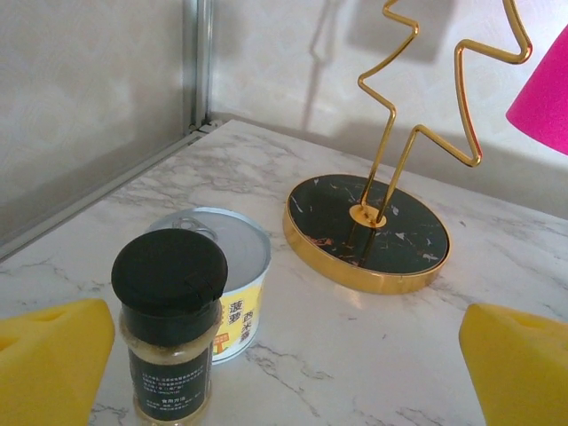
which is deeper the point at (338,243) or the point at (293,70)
the point at (293,70)
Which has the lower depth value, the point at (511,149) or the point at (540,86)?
the point at (540,86)
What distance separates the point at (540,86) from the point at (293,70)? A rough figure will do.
13 in
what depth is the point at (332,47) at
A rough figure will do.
17 in
